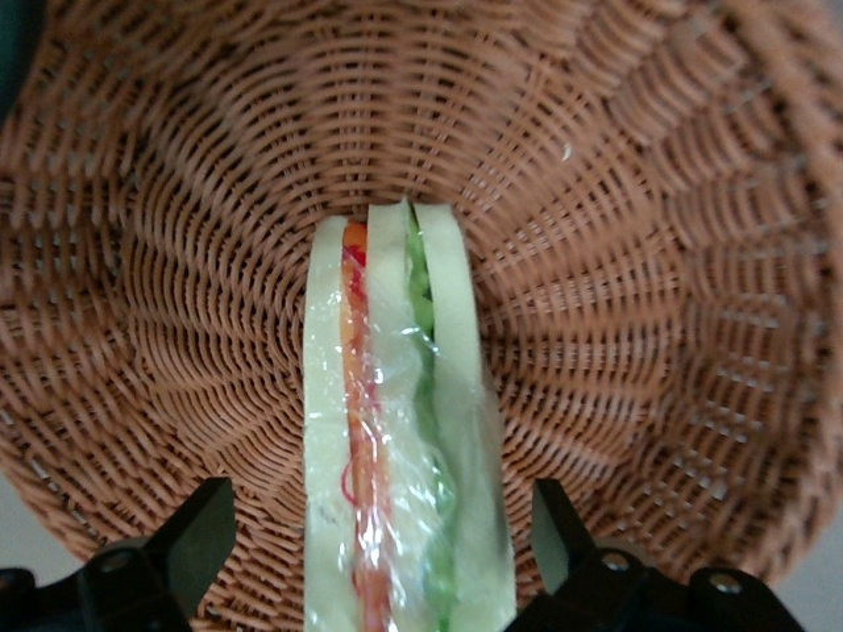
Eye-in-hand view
If the robot turns its camera a little to the left, does the basket weave located at <621, 263> move toward the middle of the view?
Answer:
no
Horizontally in the camera view, the space between the sandwich located at <395, 435> and the basket weave located at <621, 263> lies on which side of the sandwich located at <395, 435>, left or right?
Answer:
right
